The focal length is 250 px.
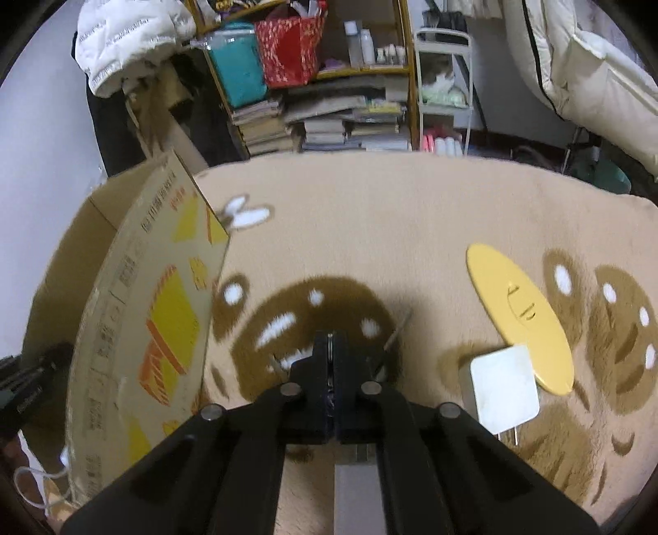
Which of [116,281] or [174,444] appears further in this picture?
[116,281]

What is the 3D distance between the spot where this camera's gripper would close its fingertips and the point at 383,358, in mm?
46

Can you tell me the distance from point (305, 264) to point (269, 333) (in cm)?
6.2

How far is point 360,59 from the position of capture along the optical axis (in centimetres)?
63.6

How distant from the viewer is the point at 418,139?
2.588ft

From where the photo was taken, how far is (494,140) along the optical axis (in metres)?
0.891

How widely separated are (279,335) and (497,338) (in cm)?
15.6

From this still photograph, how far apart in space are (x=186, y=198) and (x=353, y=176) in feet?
0.575

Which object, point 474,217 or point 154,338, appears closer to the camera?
point 154,338

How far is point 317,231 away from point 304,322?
86 mm

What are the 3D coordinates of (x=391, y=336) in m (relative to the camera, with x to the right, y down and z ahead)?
(0.041, 0.042, 0.161)

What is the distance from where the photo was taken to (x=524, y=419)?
9.6cm

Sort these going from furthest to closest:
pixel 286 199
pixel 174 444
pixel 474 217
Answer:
pixel 286 199
pixel 474 217
pixel 174 444

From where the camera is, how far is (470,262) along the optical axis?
0.582ft

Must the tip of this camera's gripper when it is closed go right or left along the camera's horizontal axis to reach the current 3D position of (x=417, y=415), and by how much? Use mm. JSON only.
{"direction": "right", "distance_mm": 27}

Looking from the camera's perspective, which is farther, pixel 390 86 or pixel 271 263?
pixel 390 86

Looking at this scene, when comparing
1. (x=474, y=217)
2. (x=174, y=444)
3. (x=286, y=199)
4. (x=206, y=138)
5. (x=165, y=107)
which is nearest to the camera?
(x=174, y=444)

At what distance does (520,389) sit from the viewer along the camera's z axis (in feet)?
0.350

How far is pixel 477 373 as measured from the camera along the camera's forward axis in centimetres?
11.8

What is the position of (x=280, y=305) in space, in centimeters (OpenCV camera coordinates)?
(-3.6, 2.4, 18.8)

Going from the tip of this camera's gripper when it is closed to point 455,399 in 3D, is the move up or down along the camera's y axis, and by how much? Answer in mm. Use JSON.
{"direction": "down", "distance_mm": 42}

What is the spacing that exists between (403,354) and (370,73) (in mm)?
880

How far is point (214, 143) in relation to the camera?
0.887 metres

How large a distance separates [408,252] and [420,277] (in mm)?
24

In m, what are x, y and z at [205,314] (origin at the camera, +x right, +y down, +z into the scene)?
(-0.099, 0.033, 0.184)

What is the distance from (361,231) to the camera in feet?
0.706

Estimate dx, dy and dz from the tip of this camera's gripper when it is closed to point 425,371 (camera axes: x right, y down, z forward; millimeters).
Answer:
(60, 26, 15)
